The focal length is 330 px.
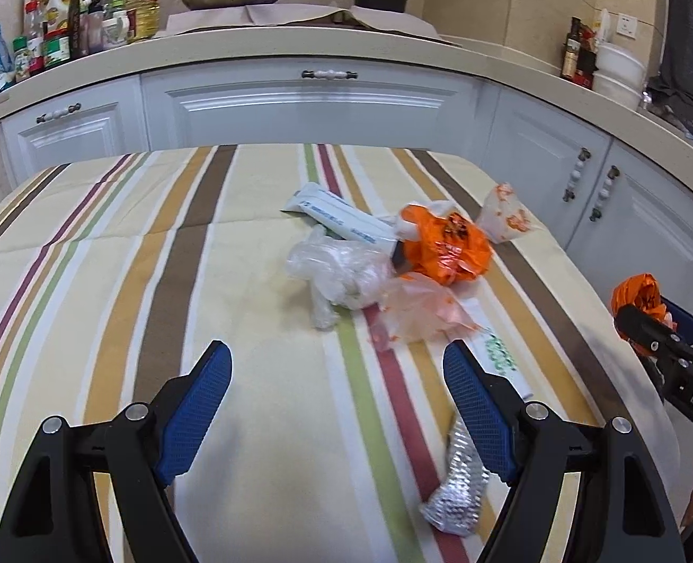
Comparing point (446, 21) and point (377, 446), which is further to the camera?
point (446, 21)

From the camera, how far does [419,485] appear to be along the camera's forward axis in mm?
133

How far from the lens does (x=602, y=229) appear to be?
0.48m

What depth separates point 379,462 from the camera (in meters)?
0.14

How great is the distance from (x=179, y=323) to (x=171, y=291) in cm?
3.3

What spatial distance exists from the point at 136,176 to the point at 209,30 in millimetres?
376

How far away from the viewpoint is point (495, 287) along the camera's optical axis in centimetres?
24.4

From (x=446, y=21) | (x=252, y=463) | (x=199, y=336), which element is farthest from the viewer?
(x=446, y=21)

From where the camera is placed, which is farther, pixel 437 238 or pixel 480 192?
pixel 480 192

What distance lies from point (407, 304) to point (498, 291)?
0.12 m

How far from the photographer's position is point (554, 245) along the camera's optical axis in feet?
0.99

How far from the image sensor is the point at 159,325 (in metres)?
0.19

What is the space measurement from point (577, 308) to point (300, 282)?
23.4 centimetres

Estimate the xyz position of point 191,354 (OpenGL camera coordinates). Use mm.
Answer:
(-91, -44, -175)

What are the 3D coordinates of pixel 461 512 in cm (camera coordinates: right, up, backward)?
(5.2, -10.5, -11.3)

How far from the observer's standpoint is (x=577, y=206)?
20.47 inches

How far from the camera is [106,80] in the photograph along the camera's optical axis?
0.41 m

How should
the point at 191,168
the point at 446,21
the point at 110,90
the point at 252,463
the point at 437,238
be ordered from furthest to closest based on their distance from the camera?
the point at 446,21
the point at 110,90
the point at 191,168
the point at 437,238
the point at 252,463

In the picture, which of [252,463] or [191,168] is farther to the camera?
[191,168]

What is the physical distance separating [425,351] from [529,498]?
14.7 cm

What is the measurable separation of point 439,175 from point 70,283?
42.7 cm

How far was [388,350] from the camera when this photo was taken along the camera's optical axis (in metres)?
0.19

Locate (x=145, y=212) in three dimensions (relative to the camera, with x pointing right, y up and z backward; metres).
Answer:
(-0.202, 0.067, -0.280)
